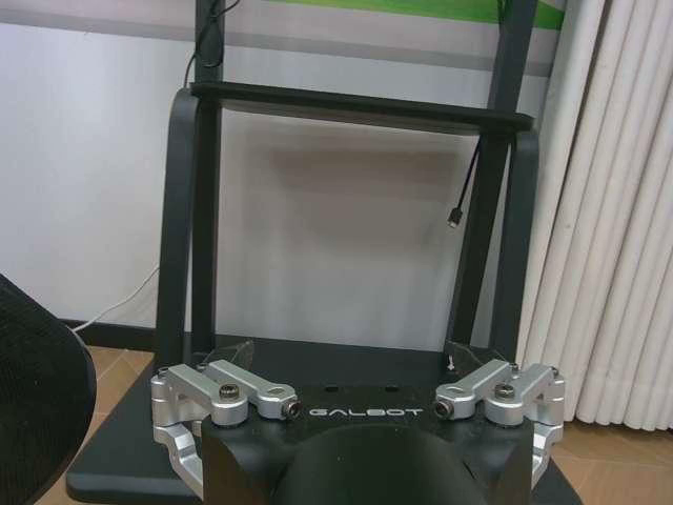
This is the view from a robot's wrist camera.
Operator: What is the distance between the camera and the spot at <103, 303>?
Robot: 96.5 centimetres
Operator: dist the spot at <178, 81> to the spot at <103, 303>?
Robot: 53.7 centimetres
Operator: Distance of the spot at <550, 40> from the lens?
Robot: 79.1 centimetres
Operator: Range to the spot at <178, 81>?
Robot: 82.7 centimetres
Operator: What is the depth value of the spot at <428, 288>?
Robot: 93.4 centimetres
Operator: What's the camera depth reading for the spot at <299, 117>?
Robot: 76.2 centimetres
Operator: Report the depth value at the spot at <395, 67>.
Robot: 81.5 centimetres
